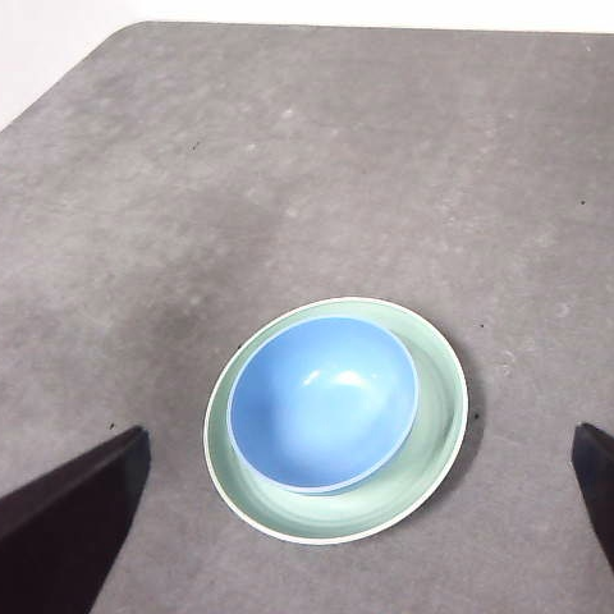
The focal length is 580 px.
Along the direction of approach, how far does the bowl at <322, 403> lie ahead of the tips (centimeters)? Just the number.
29.4

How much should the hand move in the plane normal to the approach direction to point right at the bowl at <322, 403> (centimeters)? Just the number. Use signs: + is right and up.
(-3.0, -16.6)

